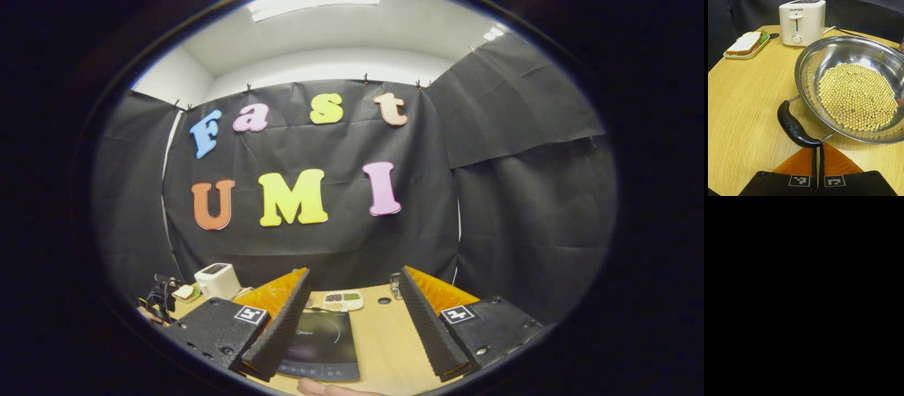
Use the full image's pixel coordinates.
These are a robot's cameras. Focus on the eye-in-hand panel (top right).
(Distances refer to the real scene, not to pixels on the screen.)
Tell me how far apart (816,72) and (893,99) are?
180 mm

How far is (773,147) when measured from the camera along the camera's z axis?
0.592ft

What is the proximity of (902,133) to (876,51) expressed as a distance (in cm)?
22.2

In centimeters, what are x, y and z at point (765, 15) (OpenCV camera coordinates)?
(-23.8, -48.7, 46.5)

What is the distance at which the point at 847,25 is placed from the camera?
18.66 inches

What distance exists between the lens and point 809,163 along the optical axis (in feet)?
0.331

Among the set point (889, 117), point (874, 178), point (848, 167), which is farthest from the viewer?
point (889, 117)

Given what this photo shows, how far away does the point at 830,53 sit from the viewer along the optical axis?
252 mm

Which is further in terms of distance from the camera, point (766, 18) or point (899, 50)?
point (766, 18)

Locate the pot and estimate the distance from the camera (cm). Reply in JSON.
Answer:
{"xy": [862, 89], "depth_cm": 23.1}

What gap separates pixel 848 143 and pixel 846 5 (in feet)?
2.057

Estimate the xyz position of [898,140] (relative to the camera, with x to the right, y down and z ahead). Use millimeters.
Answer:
(108, 61, 104)

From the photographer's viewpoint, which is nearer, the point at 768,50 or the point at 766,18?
the point at 768,50

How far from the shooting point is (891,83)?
22.7 centimetres

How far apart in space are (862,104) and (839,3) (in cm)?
54.8

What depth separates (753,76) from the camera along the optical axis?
27.9 centimetres

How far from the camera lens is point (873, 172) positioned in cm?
6.4

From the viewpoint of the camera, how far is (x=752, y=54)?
1.015 feet
